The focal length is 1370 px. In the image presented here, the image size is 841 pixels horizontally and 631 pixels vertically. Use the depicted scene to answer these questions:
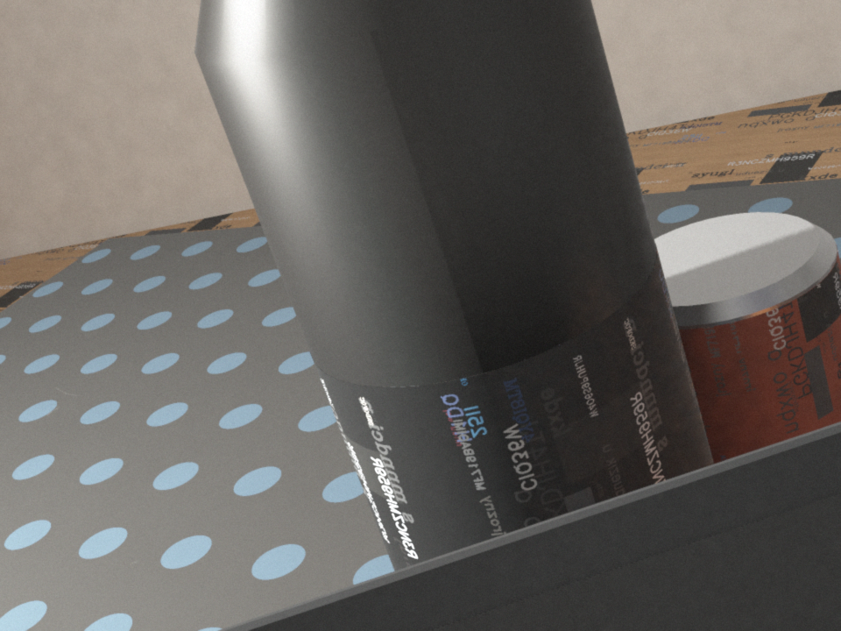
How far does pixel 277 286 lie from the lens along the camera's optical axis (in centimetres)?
84.3

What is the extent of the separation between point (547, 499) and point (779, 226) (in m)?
0.134

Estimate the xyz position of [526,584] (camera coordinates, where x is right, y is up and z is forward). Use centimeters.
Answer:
(1.5, -3.8, 19.3)

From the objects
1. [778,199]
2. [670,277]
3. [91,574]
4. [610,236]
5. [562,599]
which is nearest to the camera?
[562,599]

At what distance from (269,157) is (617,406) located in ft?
0.311

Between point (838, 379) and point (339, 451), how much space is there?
29.1 cm

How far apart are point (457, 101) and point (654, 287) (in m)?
0.073

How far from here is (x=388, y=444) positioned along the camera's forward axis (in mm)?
313

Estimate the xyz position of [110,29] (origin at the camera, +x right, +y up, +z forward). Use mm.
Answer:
(-745, 689, 3289)

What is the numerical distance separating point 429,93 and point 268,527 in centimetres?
34.5

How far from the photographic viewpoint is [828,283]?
1.217ft

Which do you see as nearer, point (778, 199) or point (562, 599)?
point (562, 599)

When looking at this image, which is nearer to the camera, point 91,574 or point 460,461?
point 460,461

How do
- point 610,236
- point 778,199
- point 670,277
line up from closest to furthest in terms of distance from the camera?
point 610,236 < point 670,277 < point 778,199

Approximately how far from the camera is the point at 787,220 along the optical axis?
0.398 meters

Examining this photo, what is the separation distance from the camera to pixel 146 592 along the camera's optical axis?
0.564 meters

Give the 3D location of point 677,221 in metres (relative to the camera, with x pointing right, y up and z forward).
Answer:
(0.139, 0.051, 0.740)

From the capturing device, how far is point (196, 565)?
57.1cm

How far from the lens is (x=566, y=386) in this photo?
29.9cm

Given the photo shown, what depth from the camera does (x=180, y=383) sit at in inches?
29.62

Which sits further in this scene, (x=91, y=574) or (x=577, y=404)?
(x=91, y=574)

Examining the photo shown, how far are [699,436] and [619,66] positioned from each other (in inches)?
107.39

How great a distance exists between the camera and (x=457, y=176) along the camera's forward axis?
27.7 cm
